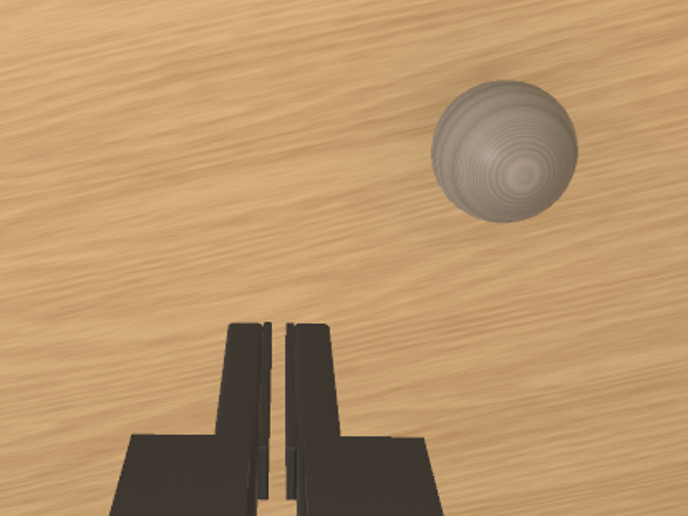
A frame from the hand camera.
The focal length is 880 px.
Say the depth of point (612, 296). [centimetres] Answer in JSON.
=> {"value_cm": 29.0}
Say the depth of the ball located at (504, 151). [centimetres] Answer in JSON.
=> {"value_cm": 22.5}
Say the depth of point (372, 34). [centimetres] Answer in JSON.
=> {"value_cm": 24.6}
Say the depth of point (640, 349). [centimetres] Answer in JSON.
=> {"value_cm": 30.0}
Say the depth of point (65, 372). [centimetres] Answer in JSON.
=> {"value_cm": 28.1}
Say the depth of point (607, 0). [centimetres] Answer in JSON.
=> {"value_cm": 24.9}
